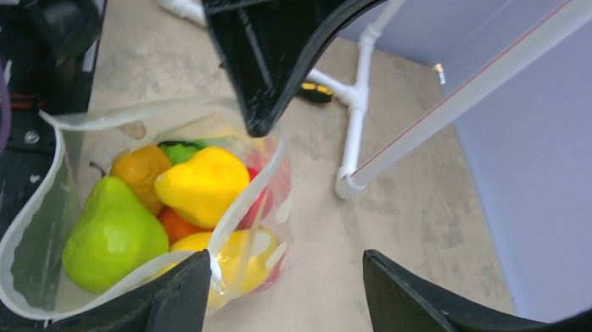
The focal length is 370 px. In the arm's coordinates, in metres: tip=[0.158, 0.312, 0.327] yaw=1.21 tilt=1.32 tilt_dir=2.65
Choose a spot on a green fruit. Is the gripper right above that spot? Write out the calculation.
Green fruit: pixel (119, 237)
Spot straight below the gripper: (162, 322)
Error right in the picture ~ -0.061 m
Error up in the picture ~ 0.041 m
Picture right, in the arm's axes = (cos(yaw), sin(yaw)) = (cos(1.21), sin(1.21)) = (0.353, 0.936)
Picture up, in the arm's axes = (-sin(yaw), cos(yaw)) = (-0.936, 0.353)
Move = error right * picture right + error up * picture up = -0.061 * (0.353, 0.936) + 0.041 * (-0.936, 0.353) = (-0.060, -0.043) m
New position = tip + move = (0.158, 0.312) + (-0.060, -0.043) = (0.098, 0.269) m
Length of the move = sqrt((-0.060)**2 + (-0.043)**2) = 0.074 m
Lined up (within 0.02 m)? 0.074 >= 0.02, so no
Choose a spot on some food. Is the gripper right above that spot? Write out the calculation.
Food: pixel (201, 185)
Spot straight below the gripper: (162, 322)
Error right in the picture ~ -0.007 m (measured parallel to the ground, though from here the point appears right of the landing spot)
Error up in the picture ~ 0.095 m
Picture right, in the arm's axes = (cos(yaw), sin(yaw)) = (cos(1.21), sin(1.21)) = (0.353, 0.936)
Picture up, in the arm's axes = (-sin(yaw), cos(yaw)) = (-0.936, 0.353)
Move = error right * picture right + error up * picture up = -0.007 * (0.353, 0.936) + 0.095 * (-0.936, 0.353) = (-0.091, 0.027) m
New position = tip + move = (0.158, 0.312) + (-0.091, 0.027) = (0.067, 0.339) m
Length of the move = sqrt((-0.091)**2 + 0.027**2) = 0.095 m
Lined up (within 0.02 m)? 0.095 >= 0.02, so no
